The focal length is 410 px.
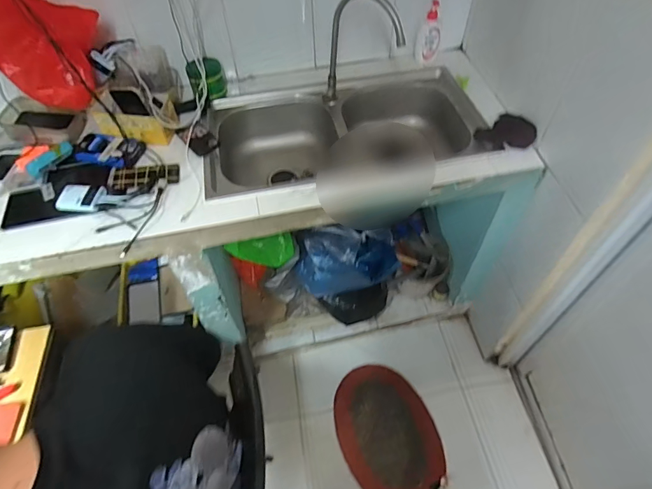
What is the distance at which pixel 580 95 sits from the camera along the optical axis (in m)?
0.84

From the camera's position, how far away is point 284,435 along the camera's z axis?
55.39 inches

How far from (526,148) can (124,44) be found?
1.08 meters

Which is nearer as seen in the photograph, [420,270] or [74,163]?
[74,163]

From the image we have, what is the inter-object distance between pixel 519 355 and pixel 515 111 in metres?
0.81

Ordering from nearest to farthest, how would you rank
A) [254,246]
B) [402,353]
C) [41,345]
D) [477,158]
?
[41,345]
[477,158]
[254,246]
[402,353]

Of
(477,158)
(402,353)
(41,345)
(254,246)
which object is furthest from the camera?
(402,353)

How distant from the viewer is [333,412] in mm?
1449

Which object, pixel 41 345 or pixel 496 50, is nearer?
pixel 41 345

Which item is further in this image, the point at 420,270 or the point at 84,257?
the point at 420,270

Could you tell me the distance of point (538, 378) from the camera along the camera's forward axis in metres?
1.36

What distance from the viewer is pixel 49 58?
3.216 feet

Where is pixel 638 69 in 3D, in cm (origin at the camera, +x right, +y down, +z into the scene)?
(54.3, -30.4, 70.6)

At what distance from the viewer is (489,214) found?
114.3cm

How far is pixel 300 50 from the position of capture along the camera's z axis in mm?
1227

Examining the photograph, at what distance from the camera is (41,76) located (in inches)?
39.21

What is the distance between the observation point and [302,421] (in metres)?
1.44

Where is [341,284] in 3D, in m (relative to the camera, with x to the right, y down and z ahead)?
(0.055, 0.141, 1.438)

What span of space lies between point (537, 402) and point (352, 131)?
1.11m

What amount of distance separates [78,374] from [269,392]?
106.7cm

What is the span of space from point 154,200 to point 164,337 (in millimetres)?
474

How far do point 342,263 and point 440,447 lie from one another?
27.38 inches

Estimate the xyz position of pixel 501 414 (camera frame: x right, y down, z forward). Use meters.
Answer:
(0.612, 0.594, 1.417)
